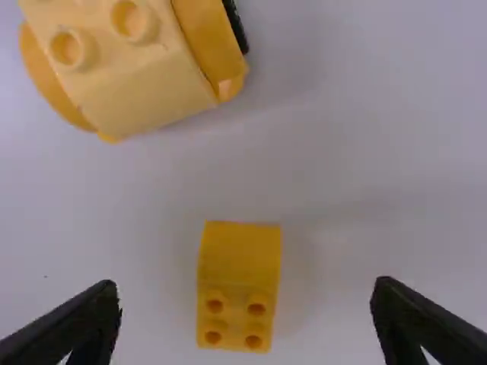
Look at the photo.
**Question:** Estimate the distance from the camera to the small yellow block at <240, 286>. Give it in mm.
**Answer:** 107 mm

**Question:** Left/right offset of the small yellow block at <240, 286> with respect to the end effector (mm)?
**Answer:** left 2 mm

